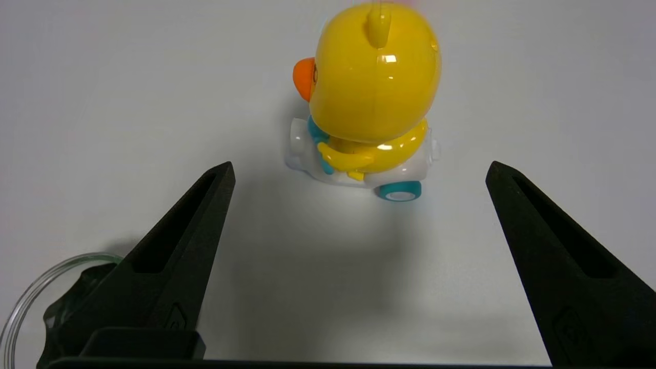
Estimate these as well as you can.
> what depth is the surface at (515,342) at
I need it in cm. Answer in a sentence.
The surface at (515,342) appears at a camera distance of 18.5 centimeters.
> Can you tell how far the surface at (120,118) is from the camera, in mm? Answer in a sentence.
From the viewpoint of this photo, the surface at (120,118) is 252 millimeters away.
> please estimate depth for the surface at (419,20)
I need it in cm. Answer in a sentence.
From where the picture was taken, the surface at (419,20) is about 11.2 centimeters away.
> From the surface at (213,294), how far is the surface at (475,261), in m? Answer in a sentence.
In the real scene, the surface at (213,294) and the surface at (475,261) are separated by 0.162 meters, point to point.
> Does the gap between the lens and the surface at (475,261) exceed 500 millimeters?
no
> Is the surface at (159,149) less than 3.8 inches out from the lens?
no
